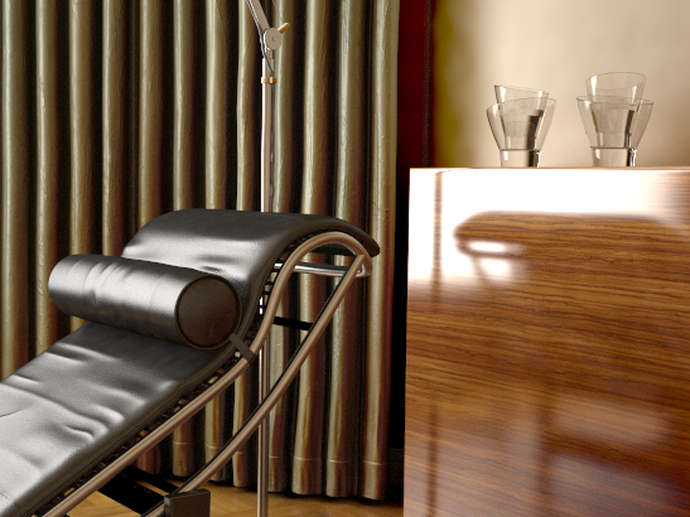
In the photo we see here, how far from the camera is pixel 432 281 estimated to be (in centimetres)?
249

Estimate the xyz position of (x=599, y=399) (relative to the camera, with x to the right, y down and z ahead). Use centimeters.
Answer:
(48, 27, 211)

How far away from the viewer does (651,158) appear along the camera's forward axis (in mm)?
2535

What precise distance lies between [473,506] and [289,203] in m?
1.01

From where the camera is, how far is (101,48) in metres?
3.16

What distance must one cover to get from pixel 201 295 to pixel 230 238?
22 centimetres

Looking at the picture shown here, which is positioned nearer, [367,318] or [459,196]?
[459,196]

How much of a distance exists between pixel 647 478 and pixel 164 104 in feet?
5.74

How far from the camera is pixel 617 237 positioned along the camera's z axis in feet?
6.77

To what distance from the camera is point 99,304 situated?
2.09m

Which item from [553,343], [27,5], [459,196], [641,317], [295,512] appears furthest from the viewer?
[27,5]

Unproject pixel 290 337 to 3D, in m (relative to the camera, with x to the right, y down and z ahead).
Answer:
(-0.15, 0.21, 3.04)

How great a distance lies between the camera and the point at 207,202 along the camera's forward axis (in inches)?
123

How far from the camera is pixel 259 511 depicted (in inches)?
102

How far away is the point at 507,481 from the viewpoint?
7.60 feet

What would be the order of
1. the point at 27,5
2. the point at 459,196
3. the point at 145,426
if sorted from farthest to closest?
the point at 27,5 → the point at 459,196 → the point at 145,426

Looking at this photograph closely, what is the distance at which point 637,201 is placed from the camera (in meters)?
2.02

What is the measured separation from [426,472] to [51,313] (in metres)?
1.21

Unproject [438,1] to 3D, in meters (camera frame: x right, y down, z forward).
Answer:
(0.26, -0.72, 3.12)

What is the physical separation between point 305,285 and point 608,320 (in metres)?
1.10

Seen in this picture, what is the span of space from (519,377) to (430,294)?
320 mm

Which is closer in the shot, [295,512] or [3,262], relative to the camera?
[295,512]

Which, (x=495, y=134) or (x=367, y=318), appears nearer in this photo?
(x=495, y=134)
